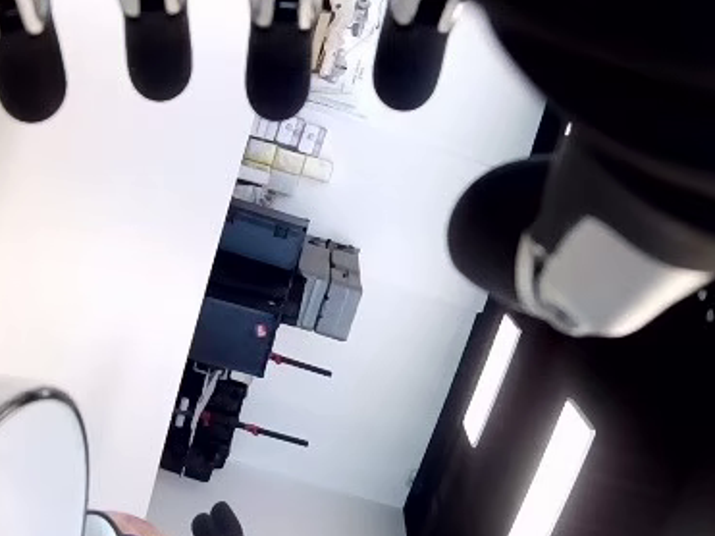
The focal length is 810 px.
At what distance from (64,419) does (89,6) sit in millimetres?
106

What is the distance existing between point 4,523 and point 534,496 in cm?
342.5

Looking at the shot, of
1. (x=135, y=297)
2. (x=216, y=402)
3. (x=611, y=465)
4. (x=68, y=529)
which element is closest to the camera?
(x=68, y=529)

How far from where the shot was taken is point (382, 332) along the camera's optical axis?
426.1 centimetres

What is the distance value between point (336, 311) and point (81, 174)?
11.413 feet

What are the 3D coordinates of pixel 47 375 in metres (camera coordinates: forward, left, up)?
(0.244, 0.099, -0.034)

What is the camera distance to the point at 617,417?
122.27 inches

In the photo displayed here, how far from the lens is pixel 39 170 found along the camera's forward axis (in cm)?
18.5

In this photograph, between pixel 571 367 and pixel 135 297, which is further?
pixel 571 367

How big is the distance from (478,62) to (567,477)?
2.04 metres

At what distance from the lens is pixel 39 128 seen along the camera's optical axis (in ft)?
0.58

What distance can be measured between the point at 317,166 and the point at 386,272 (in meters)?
0.66

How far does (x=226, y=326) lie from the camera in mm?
3435

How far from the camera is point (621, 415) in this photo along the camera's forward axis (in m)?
3.08

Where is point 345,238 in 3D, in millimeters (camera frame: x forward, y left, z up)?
(4188, 59, 154)

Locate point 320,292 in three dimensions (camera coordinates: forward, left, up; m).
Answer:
(3.640, 0.164, -0.108)

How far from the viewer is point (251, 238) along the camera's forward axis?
376.3cm

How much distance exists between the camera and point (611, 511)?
2938mm

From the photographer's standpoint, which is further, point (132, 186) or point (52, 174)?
point (132, 186)

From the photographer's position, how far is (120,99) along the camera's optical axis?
0.24m

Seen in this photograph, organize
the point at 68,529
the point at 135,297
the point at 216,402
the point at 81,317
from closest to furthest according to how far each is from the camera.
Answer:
1. the point at 68,529
2. the point at 81,317
3. the point at 135,297
4. the point at 216,402

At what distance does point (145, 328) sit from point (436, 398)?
4068 mm
